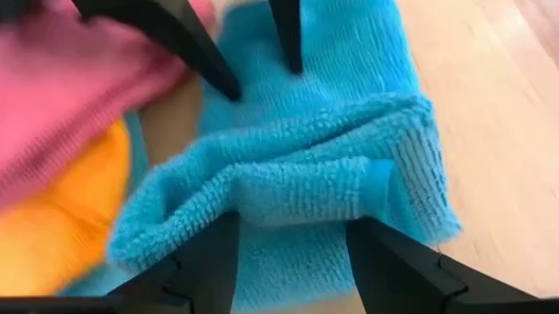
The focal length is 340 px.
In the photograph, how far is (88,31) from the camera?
0.508ft

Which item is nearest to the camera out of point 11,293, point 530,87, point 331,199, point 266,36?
point 331,199

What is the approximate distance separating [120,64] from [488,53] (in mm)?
193

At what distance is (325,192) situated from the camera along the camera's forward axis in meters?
0.10

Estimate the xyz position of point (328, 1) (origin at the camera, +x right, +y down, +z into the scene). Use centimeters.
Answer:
(2.3, -7.5, 16.8)

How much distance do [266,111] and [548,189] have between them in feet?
0.44

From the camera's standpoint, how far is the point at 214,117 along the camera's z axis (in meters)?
0.16

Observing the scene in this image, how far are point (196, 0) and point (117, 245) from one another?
16.2 centimetres

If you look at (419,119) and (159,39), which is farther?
(159,39)

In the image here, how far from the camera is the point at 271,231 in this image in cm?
11.8

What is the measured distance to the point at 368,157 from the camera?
4.22 inches

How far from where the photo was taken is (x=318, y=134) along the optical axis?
114mm

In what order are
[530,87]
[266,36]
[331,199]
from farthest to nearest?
[530,87] → [266,36] → [331,199]

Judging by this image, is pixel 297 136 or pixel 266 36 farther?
pixel 266 36

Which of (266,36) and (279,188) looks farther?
(266,36)

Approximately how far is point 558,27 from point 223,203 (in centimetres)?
21.8

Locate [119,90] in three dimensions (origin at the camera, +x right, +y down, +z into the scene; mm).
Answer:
(-73, -30, 155)

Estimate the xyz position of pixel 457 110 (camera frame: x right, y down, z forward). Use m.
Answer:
(0.092, -0.024, 0.180)

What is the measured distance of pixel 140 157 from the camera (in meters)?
0.17

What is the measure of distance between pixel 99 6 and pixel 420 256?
0.14 metres

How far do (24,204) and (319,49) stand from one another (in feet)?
0.47

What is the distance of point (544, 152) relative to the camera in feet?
0.55

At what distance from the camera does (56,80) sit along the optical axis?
144 mm
